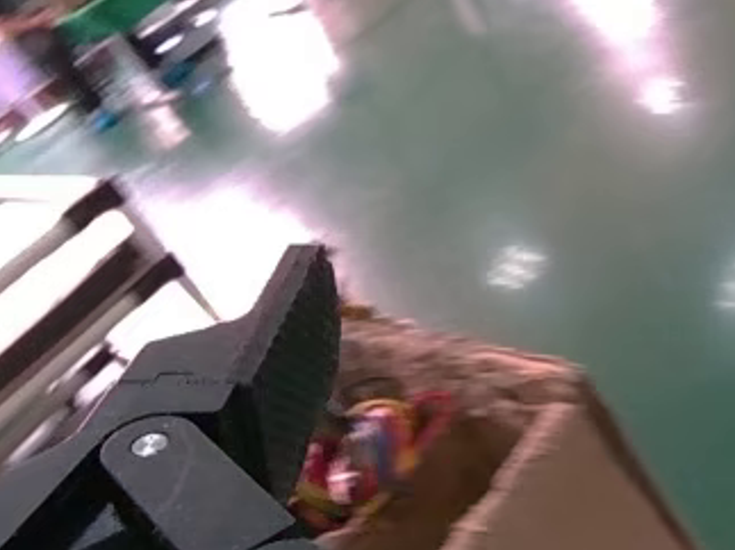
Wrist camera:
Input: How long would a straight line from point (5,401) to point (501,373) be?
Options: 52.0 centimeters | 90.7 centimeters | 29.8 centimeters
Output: 90.7 centimeters
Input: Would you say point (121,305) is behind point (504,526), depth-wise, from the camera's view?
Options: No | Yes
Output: Yes
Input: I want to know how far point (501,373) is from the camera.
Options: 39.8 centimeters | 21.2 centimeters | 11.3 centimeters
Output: 39.8 centimeters
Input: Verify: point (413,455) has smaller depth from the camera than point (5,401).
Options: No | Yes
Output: Yes
